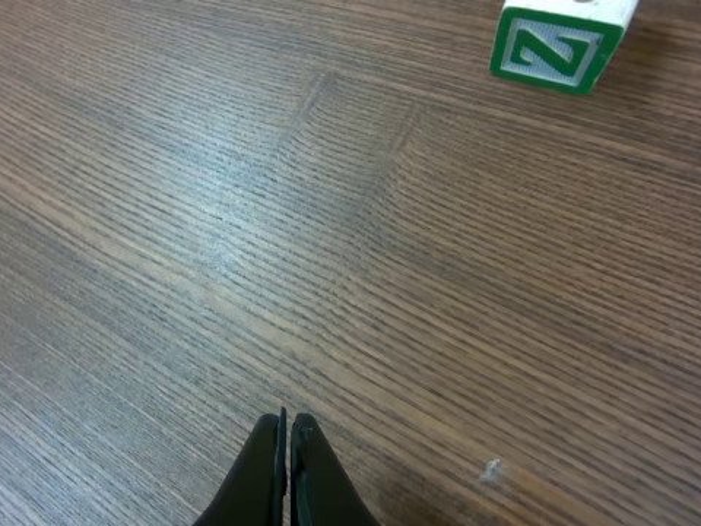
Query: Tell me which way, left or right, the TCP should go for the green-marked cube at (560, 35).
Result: For the green-marked cube at (560, 35), it's right.
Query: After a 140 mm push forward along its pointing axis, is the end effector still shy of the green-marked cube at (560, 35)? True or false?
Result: False.
